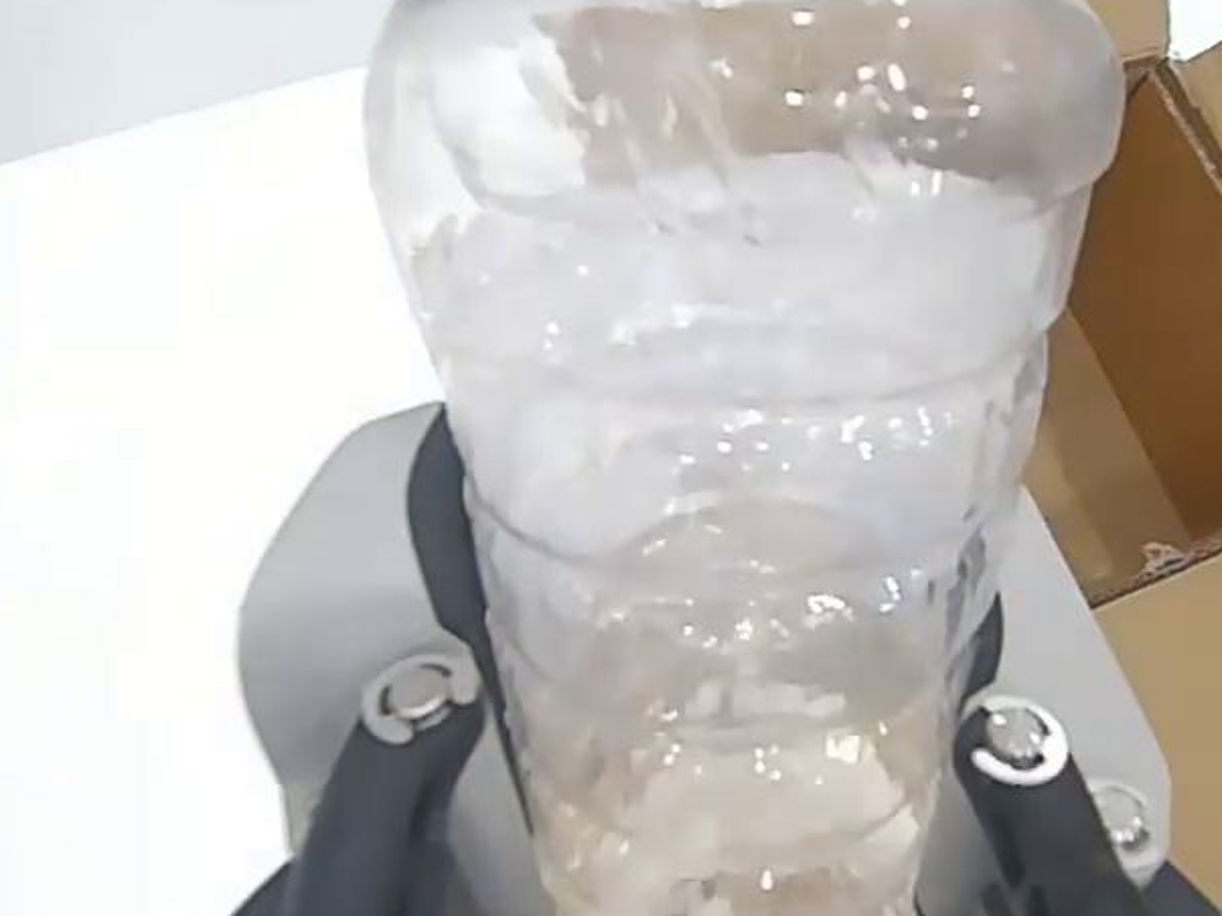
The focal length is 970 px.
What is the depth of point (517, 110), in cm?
7.4
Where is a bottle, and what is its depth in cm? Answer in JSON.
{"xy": [742, 124], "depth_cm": 7.2}
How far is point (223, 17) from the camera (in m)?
1.283
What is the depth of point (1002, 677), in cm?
10.3
